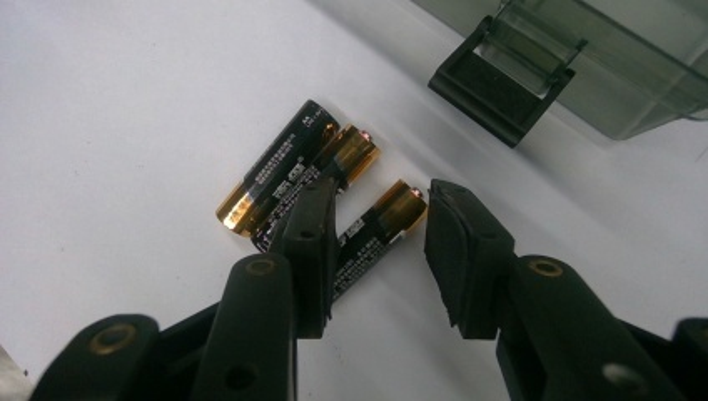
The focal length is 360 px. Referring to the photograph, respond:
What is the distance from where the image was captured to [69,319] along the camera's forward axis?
137 millimetres

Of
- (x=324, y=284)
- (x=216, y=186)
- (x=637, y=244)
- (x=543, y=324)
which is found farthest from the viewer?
(x=216, y=186)

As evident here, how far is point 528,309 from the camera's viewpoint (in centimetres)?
6.0

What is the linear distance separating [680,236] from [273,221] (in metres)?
0.121

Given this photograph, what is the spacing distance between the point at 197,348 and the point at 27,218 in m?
0.134

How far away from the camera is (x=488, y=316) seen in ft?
0.243

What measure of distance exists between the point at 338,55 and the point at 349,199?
0.051 m

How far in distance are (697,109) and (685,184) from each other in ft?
0.143

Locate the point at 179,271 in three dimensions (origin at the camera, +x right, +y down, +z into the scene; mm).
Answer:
(-63, 26, 131)

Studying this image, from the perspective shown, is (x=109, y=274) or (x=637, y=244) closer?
(x=637, y=244)

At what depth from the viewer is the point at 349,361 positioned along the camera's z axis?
11.9 cm

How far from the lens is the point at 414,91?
122 millimetres

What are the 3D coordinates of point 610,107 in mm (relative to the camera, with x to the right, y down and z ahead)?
(67, -24, 93)

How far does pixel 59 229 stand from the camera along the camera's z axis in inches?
5.57

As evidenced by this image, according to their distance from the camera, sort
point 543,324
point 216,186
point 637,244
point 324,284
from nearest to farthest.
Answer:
point 543,324 < point 324,284 < point 637,244 < point 216,186

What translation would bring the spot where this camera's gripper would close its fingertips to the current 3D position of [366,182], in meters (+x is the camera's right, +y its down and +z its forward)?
(-0.004, -0.012, 0.010)

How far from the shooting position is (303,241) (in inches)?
2.86

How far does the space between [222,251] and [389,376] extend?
71 mm

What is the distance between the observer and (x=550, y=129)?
11.4 centimetres

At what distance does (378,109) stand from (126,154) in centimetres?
9.8

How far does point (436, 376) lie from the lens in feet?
0.373

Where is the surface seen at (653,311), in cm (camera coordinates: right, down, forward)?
(8.7, 3.2, 10.5)

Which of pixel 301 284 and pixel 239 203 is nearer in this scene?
pixel 301 284

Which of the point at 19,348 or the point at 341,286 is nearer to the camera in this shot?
the point at 341,286

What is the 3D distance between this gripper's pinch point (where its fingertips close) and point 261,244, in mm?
38

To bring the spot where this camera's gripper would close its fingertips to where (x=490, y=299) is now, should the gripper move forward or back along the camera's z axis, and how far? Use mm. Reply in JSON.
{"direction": "back", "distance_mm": 39}

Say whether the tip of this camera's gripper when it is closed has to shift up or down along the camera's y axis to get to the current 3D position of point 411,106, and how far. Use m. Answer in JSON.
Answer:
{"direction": "up", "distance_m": 0.038}
